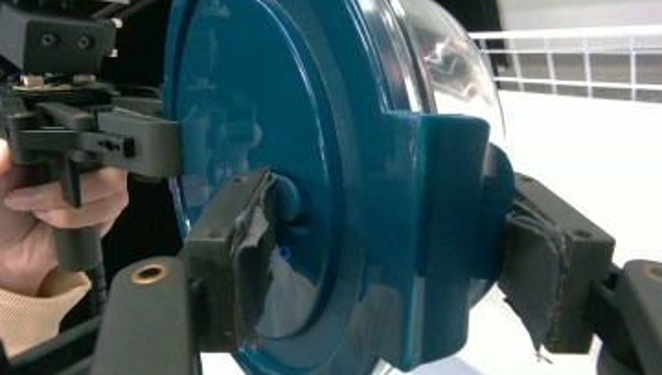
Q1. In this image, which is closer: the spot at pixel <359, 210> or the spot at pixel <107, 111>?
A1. The spot at pixel <359, 210>.

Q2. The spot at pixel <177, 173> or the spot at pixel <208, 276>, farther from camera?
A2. The spot at pixel <177, 173>.

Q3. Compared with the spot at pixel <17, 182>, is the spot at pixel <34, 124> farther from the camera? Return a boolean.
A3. False

